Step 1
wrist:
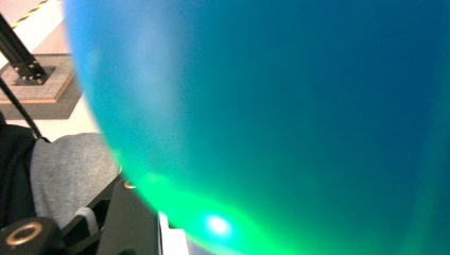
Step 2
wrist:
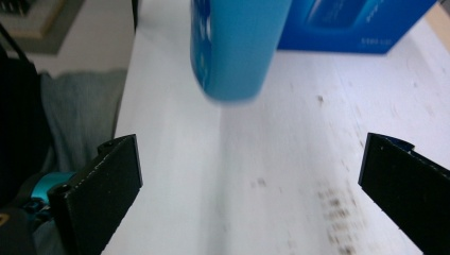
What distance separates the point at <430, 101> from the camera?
The z-distance from the camera to the point at <430, 101> is 1.1 ft.
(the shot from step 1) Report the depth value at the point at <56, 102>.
The distance between the lens and the point at <56, 102> is 4.9 ft.
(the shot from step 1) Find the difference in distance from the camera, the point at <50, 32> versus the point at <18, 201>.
From the camera, the point at <50, 32> is more distant than the point at <18, 201> by 6.4 ft.
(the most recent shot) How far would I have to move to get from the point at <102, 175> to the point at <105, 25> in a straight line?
The direct distance between the point at <102, 175> and the point at <105, 25> works out to 5.7 ft.
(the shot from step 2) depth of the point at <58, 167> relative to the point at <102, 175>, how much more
With the point at <102, 175> set to zero depth, the point at <58, 167> sits at 0.8 ft.
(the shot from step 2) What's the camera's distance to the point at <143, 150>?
From the look of it, the point at <143, 150> is 0.8 ft from the camera.
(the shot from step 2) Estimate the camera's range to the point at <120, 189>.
The distance between the lens and the point at <120, 189> is 0.3 ft.
